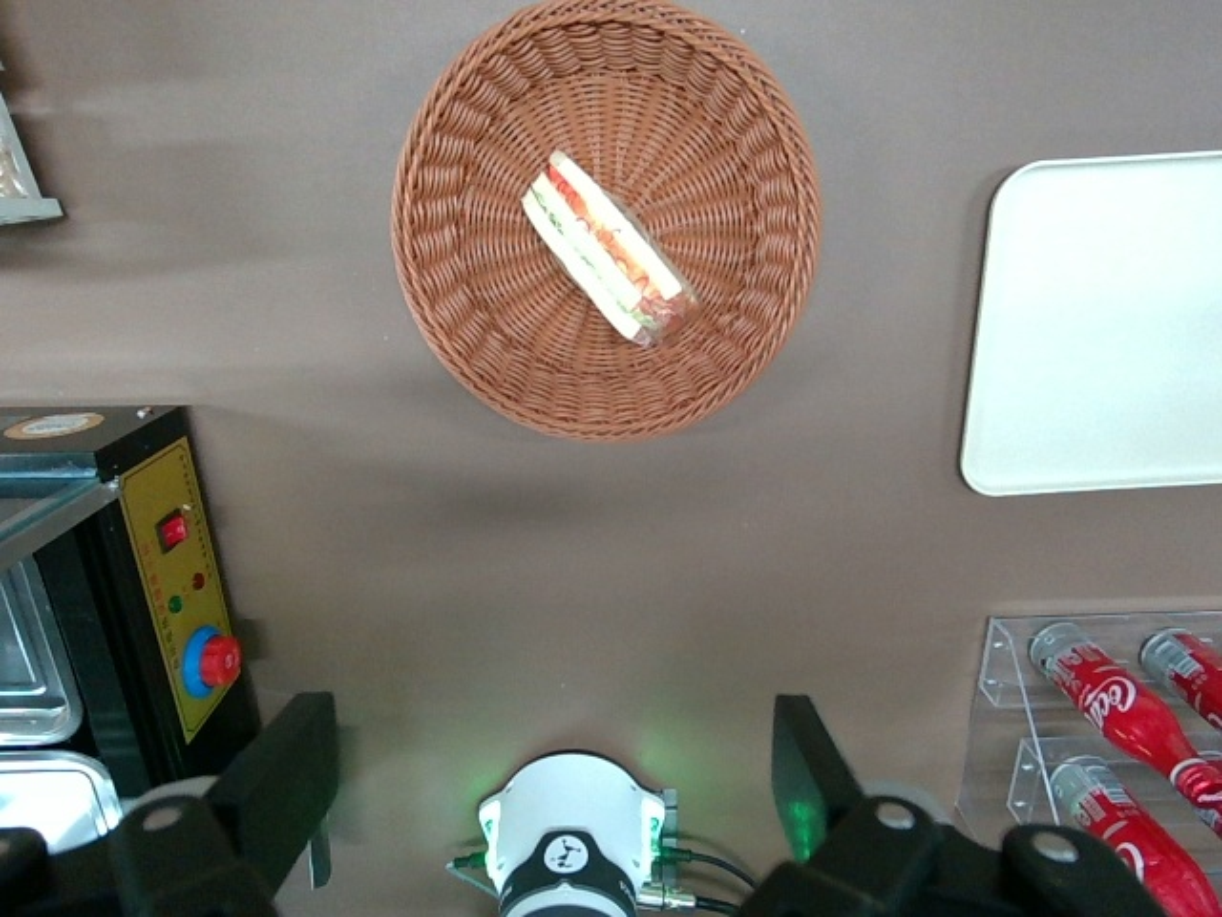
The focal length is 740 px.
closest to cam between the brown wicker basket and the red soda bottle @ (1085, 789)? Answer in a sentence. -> Looking at the brown wicker basket and the red soda bottle @ (1085, 789), the camera sits closer to the brown wicker basket.
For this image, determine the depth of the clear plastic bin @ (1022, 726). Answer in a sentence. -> The clear plastic bin @ (1022, 726) appears at a camera distance of 0.729m.
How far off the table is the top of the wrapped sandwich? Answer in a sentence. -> Measured up from the table, the highest point of the wrapped sandwich is at 0.130m.
